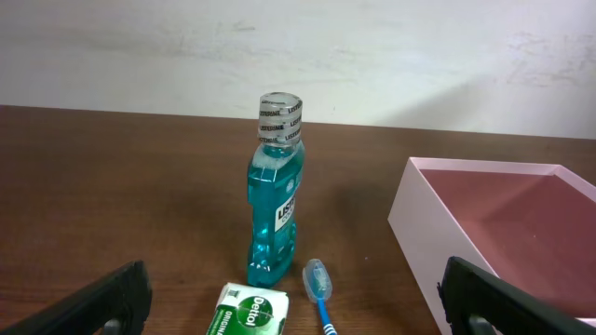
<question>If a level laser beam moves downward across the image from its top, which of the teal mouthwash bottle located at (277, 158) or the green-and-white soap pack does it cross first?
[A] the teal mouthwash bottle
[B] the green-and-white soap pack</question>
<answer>A</answer>
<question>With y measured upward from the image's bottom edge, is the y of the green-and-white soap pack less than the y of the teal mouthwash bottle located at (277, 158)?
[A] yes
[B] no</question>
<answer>A</answer>
